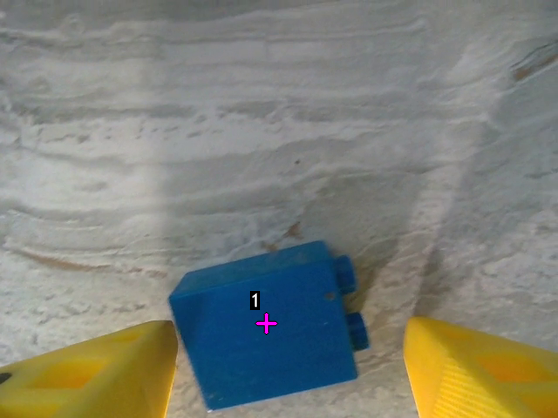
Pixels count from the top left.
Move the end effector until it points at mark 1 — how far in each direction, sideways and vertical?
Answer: left by 0.5 cm; up by 1.4 cm
